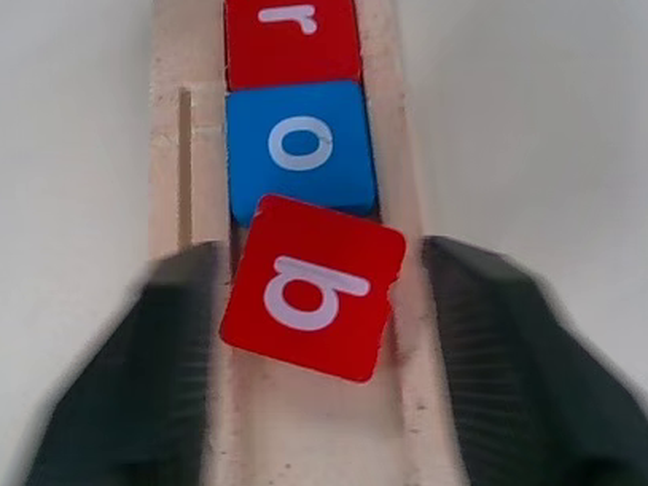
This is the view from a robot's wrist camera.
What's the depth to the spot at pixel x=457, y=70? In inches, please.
I'd say 6.0 in.
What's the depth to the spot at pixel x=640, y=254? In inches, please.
I'd say 5.4 in.
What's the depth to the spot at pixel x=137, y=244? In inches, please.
I'd say 5.7 in.
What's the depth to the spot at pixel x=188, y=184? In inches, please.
I'd say 5.3 in.
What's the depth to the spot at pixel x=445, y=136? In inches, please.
I'd say 5.8 in.
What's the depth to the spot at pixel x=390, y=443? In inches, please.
I'd say 4.7 in.
